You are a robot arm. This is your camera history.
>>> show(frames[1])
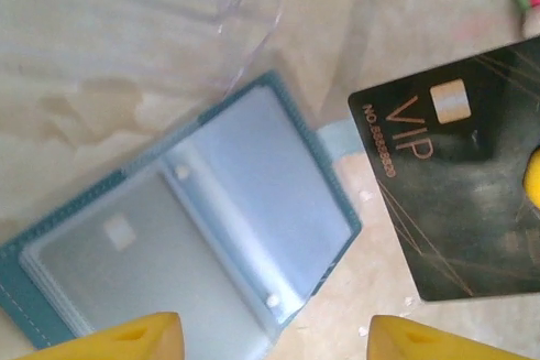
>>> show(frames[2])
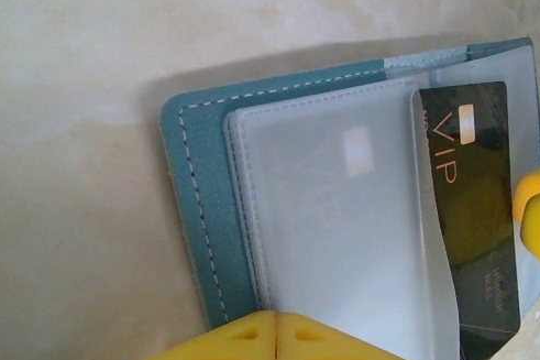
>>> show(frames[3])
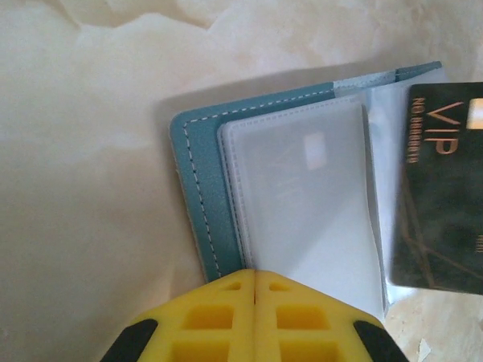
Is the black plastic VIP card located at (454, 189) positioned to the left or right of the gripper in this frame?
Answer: Right
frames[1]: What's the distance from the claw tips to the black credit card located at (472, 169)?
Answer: Approx. 0.074 metres
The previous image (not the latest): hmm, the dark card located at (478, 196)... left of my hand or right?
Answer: Right
